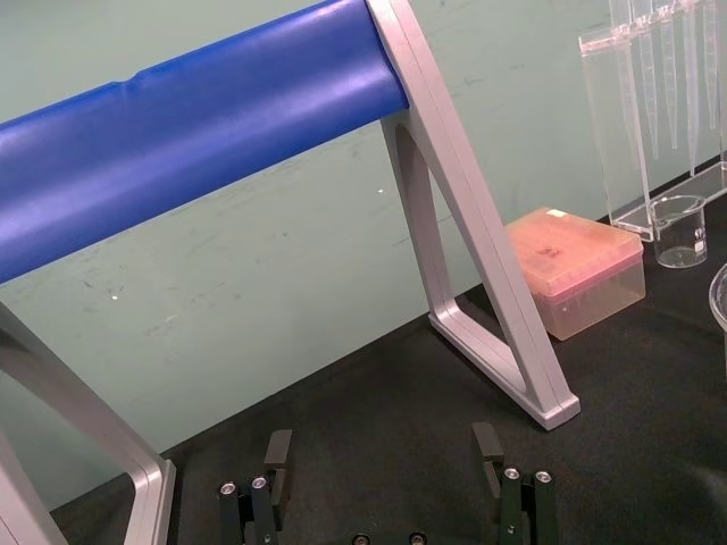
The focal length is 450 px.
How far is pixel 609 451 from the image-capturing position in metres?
0.240

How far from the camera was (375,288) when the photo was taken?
2.338 ft

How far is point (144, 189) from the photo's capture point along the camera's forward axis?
0.220m

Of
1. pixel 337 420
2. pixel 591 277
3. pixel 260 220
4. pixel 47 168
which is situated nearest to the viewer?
pixel 47 168

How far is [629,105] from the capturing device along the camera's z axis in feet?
1.002

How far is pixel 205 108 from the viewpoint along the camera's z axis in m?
0.221

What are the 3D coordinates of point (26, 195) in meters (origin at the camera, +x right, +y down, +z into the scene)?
(-0.163, -0.037, 0.214)

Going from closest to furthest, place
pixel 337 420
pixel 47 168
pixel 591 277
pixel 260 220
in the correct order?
pixel 47 168 < pixel 591 277 < pixel 337 420 < pixel 260 220

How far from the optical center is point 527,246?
1.084ft

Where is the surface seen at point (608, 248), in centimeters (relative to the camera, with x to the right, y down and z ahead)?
(16.0, -1.6, 29.8)

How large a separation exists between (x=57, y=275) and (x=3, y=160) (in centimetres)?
45.0

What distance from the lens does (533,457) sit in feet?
0.842

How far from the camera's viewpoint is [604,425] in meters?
0.254

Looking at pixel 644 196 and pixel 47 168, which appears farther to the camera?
pixel 644 196

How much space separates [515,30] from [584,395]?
1.877 ft

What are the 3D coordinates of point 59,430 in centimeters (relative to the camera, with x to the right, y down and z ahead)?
(-45.5, 23.4, 66.0)

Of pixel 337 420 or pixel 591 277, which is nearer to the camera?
pixel 591 277

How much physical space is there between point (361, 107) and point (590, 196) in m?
0.700

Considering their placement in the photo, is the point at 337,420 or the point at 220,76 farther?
the point at 337,420

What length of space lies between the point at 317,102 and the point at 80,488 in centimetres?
77.2

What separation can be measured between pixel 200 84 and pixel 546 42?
2.067ft

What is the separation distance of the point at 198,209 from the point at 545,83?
55.5 cm

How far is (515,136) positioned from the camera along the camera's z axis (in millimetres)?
708
